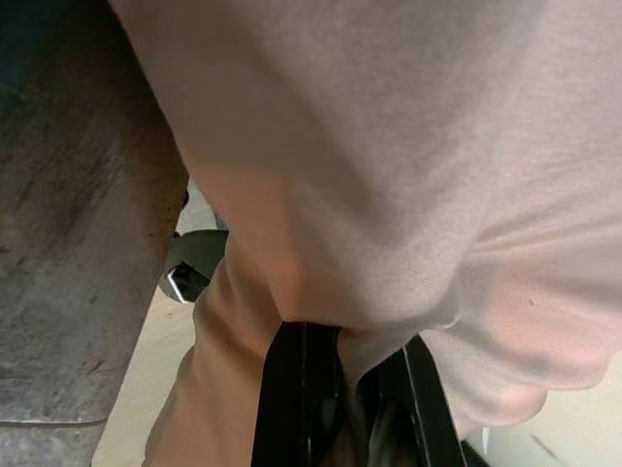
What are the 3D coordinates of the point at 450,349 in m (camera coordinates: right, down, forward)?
(0.040, 0.034, 0.116)

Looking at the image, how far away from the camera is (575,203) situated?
0.304ft

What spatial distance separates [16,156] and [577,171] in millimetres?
120

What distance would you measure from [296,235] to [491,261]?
2.48 inches

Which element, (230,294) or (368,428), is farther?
(230,294)

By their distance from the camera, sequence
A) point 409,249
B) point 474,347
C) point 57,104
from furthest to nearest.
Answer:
point 474,347, point 57,104, point 409,249

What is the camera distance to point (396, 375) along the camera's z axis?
6.8cm

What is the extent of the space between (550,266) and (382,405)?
7.5cm

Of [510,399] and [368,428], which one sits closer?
[368,428]

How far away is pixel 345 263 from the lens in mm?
65

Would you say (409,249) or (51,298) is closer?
(409,249)

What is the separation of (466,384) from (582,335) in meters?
0.045

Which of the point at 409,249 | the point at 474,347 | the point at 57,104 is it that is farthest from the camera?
the point at 474,347

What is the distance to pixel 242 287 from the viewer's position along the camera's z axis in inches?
4.02

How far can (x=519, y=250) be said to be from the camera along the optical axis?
10.5 centimetres

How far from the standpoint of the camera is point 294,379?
0.221 feet

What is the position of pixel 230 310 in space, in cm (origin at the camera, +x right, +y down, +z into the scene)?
(-2.3, 2.2, 11.8)

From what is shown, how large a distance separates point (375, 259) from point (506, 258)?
5.9 centimetres

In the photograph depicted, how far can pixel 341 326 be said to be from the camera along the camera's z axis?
0.238 feet

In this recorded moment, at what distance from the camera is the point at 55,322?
0.108 metres

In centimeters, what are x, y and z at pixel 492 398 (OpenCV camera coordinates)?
(6.1, 5.5, 13.4)

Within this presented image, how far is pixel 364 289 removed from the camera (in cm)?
6.6
